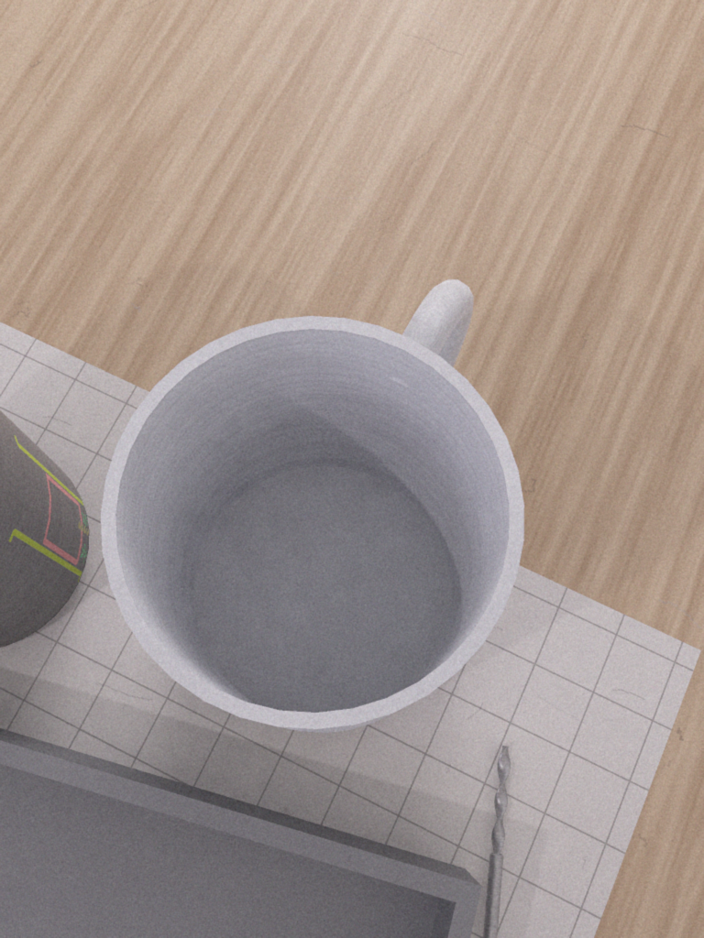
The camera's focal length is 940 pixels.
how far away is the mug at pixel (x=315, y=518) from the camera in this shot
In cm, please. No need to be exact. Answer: 30cm.
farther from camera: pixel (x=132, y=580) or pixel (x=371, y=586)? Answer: Pixel (x=371, y=586).
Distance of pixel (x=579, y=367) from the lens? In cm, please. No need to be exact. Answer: 32cm.
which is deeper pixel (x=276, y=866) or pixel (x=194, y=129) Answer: Pixel (x=194, y=129).
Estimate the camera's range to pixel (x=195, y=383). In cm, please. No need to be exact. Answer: 21cm.
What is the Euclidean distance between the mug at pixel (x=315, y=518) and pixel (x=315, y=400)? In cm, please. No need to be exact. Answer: 6cm.
